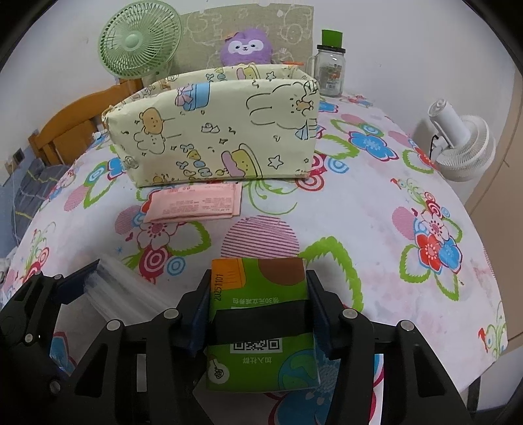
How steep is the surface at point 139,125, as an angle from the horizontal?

About 90 deg

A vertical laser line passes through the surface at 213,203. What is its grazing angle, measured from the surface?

About 84 deg

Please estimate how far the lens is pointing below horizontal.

About 48 deg

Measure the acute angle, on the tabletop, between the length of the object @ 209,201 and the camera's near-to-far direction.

About 88 deg

